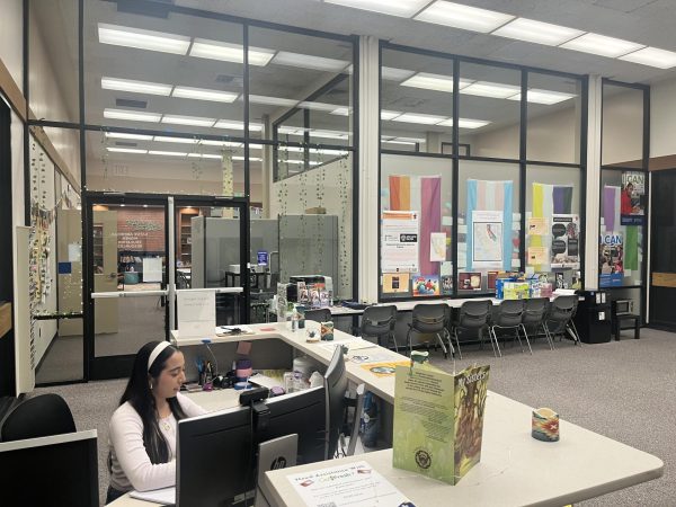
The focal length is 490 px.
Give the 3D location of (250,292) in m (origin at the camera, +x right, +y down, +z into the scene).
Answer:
(-1.10, 0.49, 6.16)

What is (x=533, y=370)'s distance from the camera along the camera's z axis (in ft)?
19.5

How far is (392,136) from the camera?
6.97 metres

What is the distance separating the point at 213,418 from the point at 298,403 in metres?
0.30

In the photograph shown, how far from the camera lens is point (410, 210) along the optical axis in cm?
699

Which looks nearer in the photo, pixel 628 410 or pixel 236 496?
pixel 236 496

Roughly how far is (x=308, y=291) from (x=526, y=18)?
4099 mm

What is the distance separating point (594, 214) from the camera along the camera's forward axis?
812 centimetres

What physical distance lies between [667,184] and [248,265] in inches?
288

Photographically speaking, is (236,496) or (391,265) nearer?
(236,496)

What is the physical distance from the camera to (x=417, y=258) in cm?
703

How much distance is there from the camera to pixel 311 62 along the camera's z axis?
22.7ft

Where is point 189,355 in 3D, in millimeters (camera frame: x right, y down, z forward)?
(-988, 680, 3273)

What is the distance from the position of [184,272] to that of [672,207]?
8.07m

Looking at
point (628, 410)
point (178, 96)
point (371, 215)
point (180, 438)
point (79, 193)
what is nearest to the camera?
point (180, 438)

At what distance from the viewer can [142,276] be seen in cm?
559

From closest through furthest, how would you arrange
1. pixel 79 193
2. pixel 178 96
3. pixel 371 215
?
pixel 79 193 < pixel 371 215 < pixel 178 96

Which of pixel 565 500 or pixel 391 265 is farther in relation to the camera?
pixel 391 265

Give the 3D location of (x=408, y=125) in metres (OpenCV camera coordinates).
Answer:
(1.33, -2.42, 9.29)

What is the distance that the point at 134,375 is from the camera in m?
2.02

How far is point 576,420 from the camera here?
166 inches

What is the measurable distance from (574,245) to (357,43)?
476 centimetres

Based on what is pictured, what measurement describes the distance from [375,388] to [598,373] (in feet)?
15.6
